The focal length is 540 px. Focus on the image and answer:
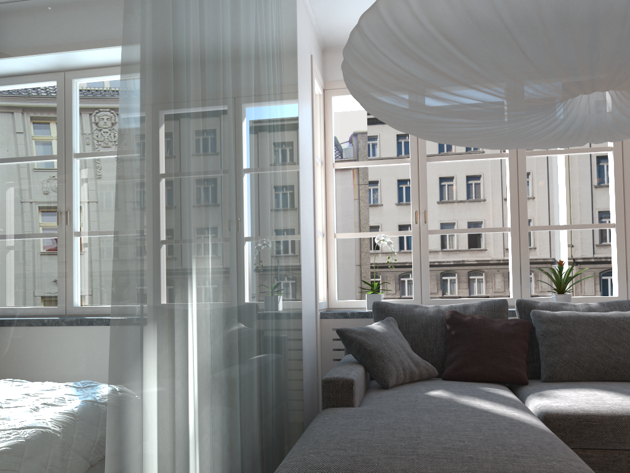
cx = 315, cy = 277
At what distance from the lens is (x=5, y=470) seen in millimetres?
835

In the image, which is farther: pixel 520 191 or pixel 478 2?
pixel 520 191

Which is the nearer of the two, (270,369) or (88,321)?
(88,321)

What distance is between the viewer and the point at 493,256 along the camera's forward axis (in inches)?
2196

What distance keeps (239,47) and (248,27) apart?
0.19 metres

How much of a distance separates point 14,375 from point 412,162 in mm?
3484

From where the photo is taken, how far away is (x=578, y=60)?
1240 millimetres

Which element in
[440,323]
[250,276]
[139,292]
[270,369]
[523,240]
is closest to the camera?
[139,292]

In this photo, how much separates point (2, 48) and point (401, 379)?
2420 millimetres

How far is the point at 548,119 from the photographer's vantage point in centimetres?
169

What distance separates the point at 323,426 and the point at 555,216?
184 ft

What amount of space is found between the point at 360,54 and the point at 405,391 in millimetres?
1759

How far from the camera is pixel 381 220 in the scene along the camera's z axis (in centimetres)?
6134

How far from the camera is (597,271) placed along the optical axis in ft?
159

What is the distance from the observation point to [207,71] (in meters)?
1.73

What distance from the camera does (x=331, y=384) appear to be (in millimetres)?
2468

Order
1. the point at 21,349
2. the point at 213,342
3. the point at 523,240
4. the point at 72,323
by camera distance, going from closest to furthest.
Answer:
the point at 21,349 < the point at 72,323 < the point at 213,342 < the point at 523,240

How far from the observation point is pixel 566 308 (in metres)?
3.22

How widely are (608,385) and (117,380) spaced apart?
8.26ft

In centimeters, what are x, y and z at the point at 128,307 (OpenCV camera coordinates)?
(-41, 7, 121)

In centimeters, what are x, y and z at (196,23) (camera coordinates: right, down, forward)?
(-36, -77, 164)

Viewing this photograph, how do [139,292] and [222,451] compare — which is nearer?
[139,292]

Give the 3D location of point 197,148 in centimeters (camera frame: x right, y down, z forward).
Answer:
(-35, -39, 163)
